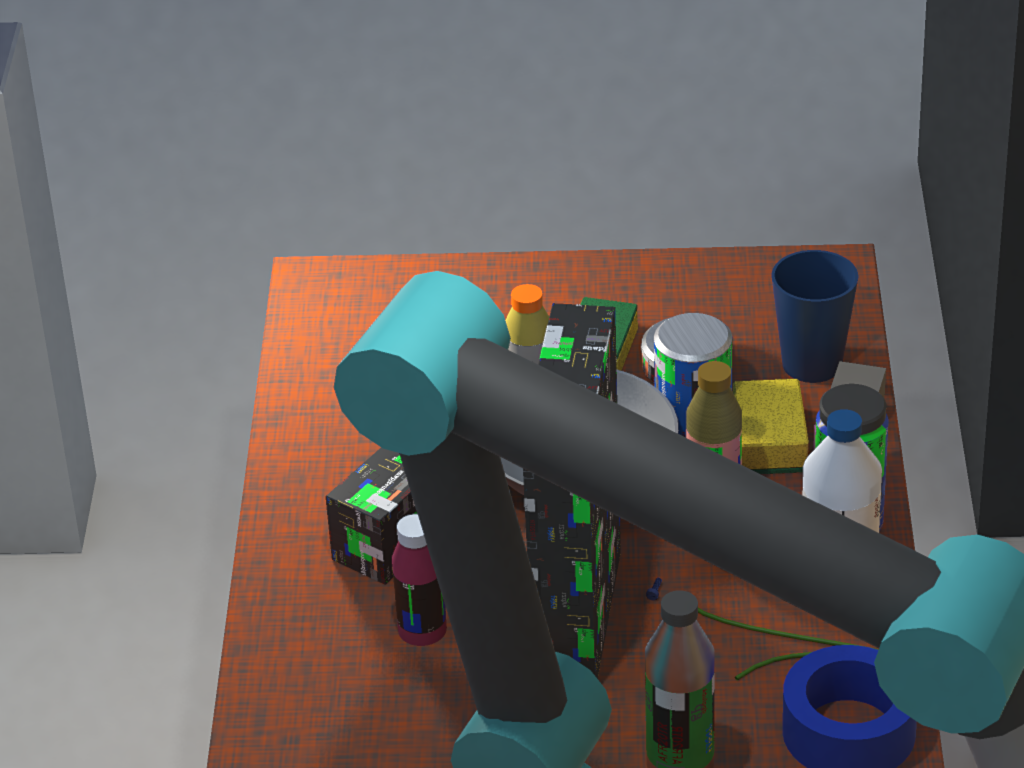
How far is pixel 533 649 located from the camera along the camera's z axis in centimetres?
233.7

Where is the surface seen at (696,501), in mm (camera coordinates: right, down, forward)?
(131, 83, 2116)

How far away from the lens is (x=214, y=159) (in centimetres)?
457.1

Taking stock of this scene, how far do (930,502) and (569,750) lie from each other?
5.235ft

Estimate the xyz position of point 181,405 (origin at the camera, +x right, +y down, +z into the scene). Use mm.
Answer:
(-454, 30, 4104)

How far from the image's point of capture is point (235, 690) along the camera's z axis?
2.633 meters

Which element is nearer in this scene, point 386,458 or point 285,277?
point 386,458

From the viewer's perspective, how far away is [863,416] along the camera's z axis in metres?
2.668

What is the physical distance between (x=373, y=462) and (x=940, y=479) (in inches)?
53.67

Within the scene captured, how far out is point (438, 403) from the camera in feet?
7.097

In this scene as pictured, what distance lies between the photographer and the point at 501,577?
7.515 ft

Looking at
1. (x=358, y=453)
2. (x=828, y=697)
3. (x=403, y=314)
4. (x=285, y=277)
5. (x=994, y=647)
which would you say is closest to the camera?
(x=994, y=647)

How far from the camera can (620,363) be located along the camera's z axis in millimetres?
2953

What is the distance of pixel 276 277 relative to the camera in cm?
310.9

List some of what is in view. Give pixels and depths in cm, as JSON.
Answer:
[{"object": "cup", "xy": [813, 312], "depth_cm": 287.0}]

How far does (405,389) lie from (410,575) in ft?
1.557

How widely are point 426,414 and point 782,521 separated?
0.897 feet

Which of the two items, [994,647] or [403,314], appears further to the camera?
[403,314]
